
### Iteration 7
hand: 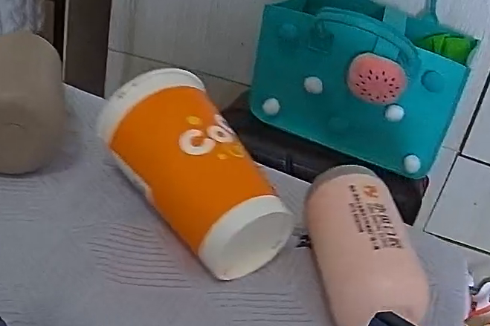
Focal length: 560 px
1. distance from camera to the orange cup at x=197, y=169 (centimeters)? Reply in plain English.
33.3 centimetres.

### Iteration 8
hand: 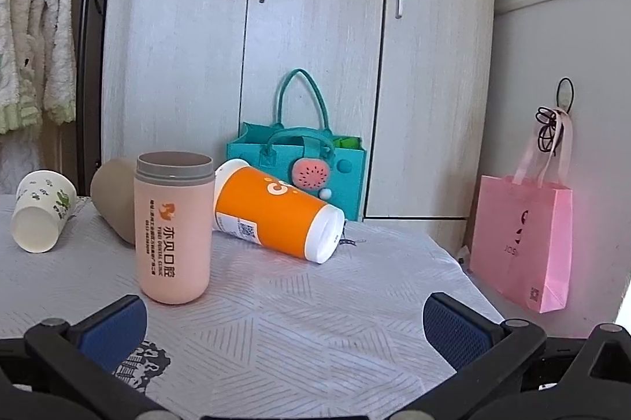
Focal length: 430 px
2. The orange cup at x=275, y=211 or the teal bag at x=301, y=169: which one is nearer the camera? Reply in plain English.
The orange cup sits closer.
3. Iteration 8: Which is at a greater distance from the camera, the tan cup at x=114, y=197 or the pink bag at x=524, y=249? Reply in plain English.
The pink bag is farther.
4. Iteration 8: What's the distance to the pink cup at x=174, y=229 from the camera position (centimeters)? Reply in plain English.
Estimated at 30.2 centimetres.
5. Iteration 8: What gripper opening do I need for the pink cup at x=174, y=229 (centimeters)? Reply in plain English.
Probably around 5.8 centimetres.
